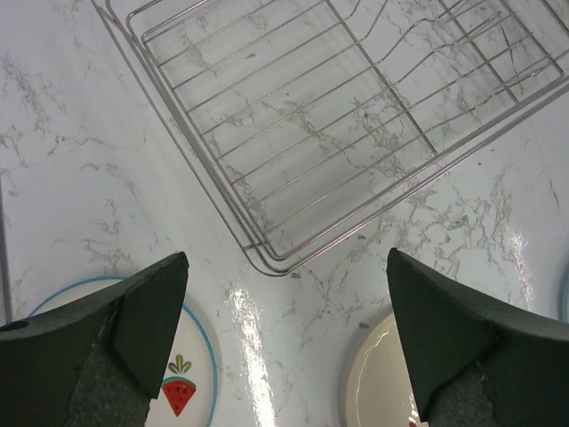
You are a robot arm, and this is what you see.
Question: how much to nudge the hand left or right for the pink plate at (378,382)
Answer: Measured left/right from the fingertips, the pink plate at (378,382) sits 0.090 m right.

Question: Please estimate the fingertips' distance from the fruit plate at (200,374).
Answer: The Euclidean distance from the gripper fingertips to the fruit plate at (200,374) is 0.249 m.

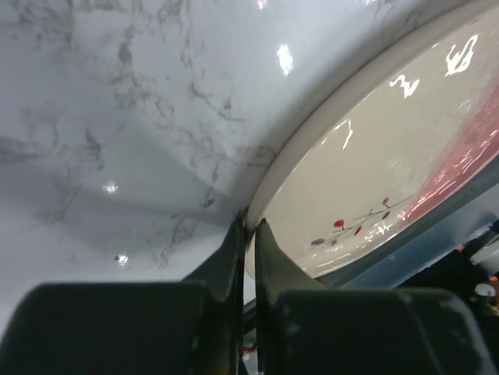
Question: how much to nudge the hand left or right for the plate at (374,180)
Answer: Measured left/right from the fingertips, the plate at (374,180) sits 0.071 m right.

